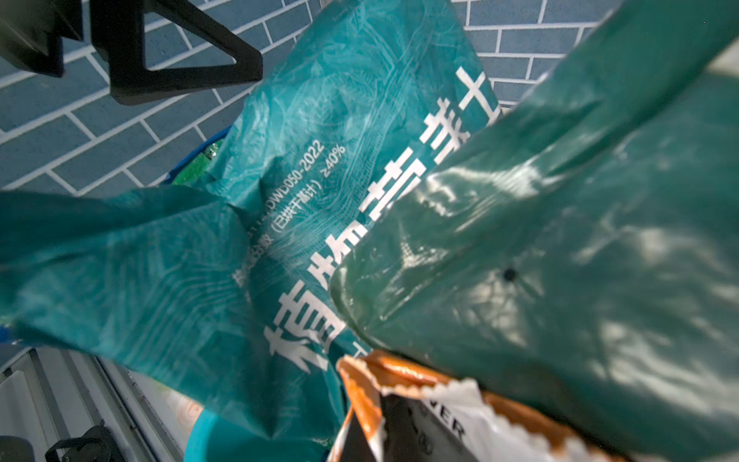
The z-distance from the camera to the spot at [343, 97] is 107mm.
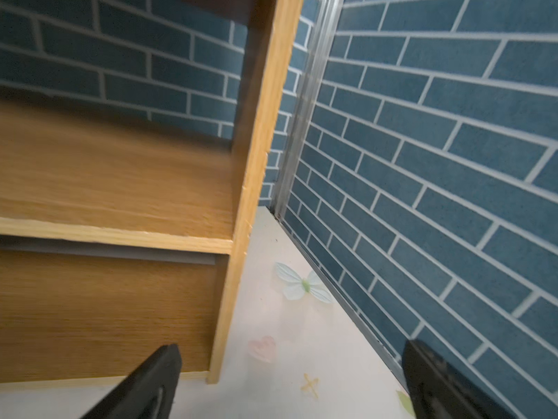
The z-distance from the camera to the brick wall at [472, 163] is 286mm.
